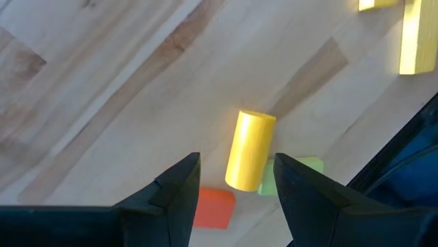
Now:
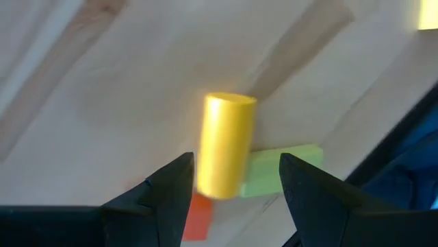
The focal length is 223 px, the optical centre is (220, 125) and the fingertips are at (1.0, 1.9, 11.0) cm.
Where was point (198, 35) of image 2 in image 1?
[237, 68]
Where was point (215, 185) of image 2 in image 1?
[240, 181]
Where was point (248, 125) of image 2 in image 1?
[269, 135]
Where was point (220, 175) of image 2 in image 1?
[244, 174]
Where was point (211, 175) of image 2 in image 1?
[239, 172]
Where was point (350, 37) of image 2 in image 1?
[347, 75]
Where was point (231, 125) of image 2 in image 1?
[257, 135]
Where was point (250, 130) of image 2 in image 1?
[270, 140]
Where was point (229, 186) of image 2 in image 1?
[251, 182]
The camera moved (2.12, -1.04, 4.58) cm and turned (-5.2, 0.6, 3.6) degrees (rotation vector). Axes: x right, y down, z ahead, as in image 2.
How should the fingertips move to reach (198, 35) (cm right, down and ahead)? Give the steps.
In image 1: (237, 68)
Lens distortion: small
Without the rotation = (237, 68) rotated by (5.2, -0.6, -3.6) degrees = (231, 45)
Disparity in x = 231 - 198 = 33 px
Pixels from centre = 231 - 220 = 11 px
Depth = (focal length * move right - pixels from centre * move ahead) / disparity = (223 * 2.12 - 11 * 4.58) / 33 = (472.76 - 50.38) / 33 = 422.38 / 33 = 12.8 cm
Right of the camera = (x - centre x) * depth / focal length = (198 - 220) * 12.8 / 223 = -1.3 cm
Down from the camera = (y - centre y) * depth / focal length = (35 - 125) * 12.8 / 223 = -5.2 cm
From the fingertips = (right, down, depth) - fingertips = (-1.3, -5.2, 12.8) - (1.0, 1.9, 11.0) = (-2.3, -7.1, 1.8) cm
Would the fingertips close on that exact spot? no
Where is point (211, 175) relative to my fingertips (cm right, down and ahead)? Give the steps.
In image 1: (239, 172)
Lens distortion: small
Without the rotation = (239, 172) rotated by (5.2, -0.6, -3.6) degrees = (239, 150)
Disparity in x = 239 - 211 = 28 px
Pixels from centre = 239 - 220 = 19 px
Depth = (focal length * move right - pixels from centre * move ahead) / disparity = (223 * 2.12 - 19 * 4.58) / 28 = (472.76 - 87.02) / 28 = 385.74 / 28 = 13.8 cm
Right of the camera = (x - centre x) * depth / focal length = (211 - 220) * 13.8 / 223 = -0.6 cm
Down from the camera = (y - centre y) * depth / focal length = (175 - 125) * 13.8 / 223 = 3.1 cm
From the fingertips = (right, down, depth) - fingertips = (-0.6, 3.1, 13.8) - (1.0, 1.9, 11.0) = (-1.6, 1.2, 2.8) cm
Would the fingertips close on that exact spot? no
